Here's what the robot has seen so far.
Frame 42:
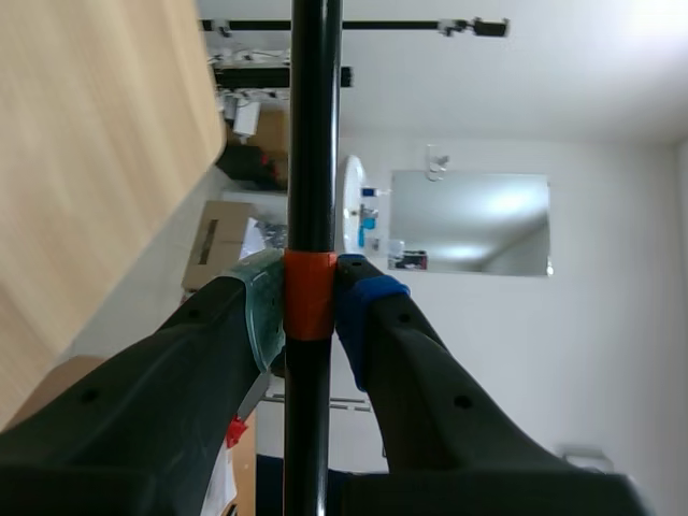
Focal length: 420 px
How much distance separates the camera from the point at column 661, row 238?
2.29 metres.

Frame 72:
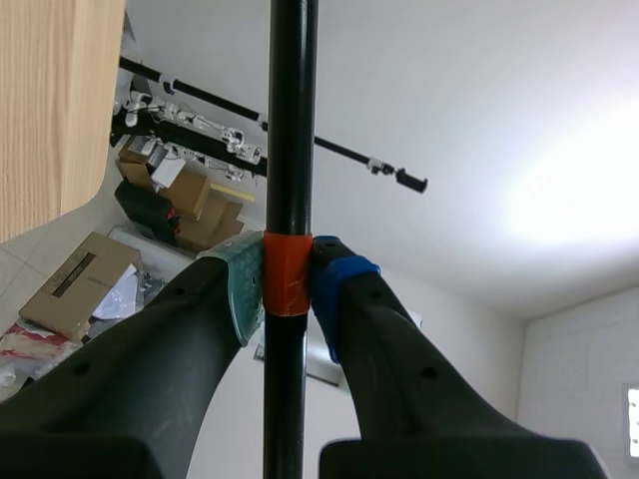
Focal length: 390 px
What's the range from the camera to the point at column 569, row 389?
1.98 metres.

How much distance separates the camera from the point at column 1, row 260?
1.40 metres.

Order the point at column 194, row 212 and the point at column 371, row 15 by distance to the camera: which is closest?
The point at column 371, row 15.

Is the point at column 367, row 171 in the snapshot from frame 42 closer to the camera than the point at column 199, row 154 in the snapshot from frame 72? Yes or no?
No.

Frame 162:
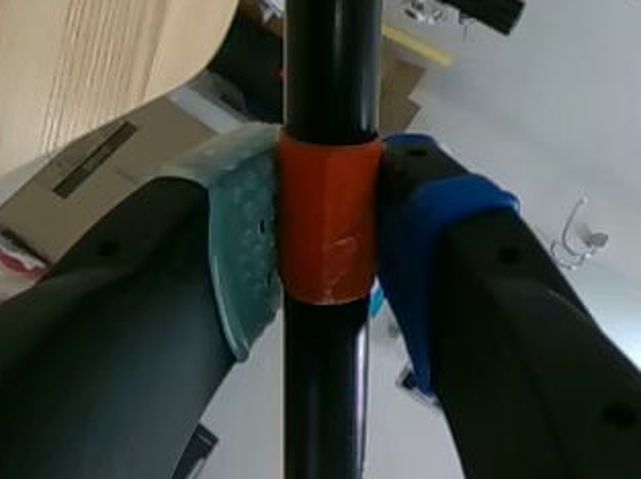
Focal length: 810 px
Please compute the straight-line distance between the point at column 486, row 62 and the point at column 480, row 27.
0.15 metres.

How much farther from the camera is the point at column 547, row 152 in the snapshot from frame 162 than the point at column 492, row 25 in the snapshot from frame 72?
1.28 metres.

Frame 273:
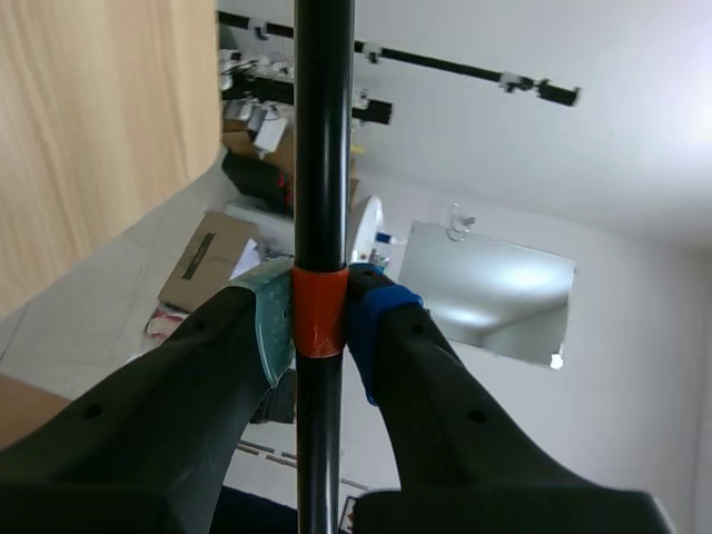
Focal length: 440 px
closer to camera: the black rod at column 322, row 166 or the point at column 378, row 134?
The black rod at column 322, row 166.

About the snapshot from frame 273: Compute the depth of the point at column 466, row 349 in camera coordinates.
2.31 metres.

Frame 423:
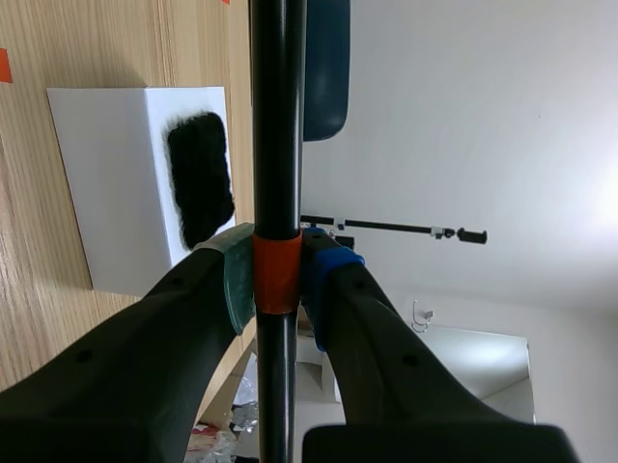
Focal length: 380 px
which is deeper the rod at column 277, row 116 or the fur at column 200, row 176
The fur.

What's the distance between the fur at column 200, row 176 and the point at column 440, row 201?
1.61 metres.

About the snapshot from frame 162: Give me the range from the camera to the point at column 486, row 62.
2.14 metres.

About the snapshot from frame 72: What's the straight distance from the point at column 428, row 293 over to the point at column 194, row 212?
1.53 metres.

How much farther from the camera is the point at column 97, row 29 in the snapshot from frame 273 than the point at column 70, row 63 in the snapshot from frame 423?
0.04 metres.

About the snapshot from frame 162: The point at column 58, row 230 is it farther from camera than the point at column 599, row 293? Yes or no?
No.

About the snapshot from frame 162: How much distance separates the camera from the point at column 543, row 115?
2.20 metres.

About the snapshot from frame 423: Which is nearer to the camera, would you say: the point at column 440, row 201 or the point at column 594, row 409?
The point at column 440, row 201.

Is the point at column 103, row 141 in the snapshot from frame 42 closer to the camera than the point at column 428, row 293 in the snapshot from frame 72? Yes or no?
Yes.

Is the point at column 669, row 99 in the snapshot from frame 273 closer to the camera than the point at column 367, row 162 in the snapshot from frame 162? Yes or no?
No.

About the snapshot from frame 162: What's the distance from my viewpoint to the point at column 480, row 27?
2.01 metres.

